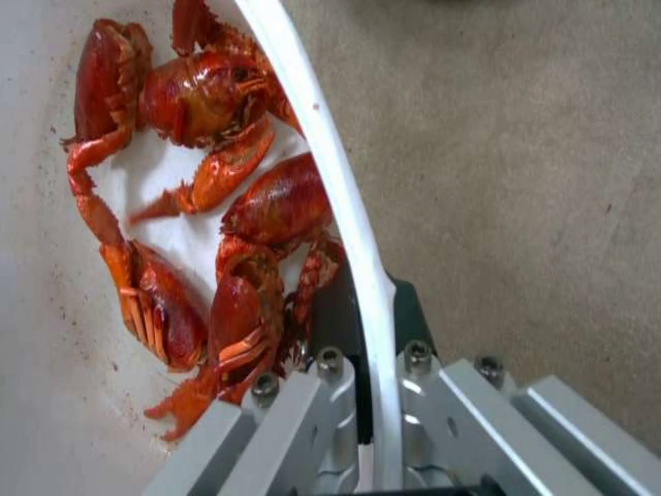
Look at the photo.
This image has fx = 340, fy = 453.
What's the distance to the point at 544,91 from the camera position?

65.2 centimeters.

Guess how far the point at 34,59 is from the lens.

15.7 centimeters.

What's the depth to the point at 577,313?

65.4 centimeters.

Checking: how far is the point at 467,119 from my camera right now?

70.3 centimeters.

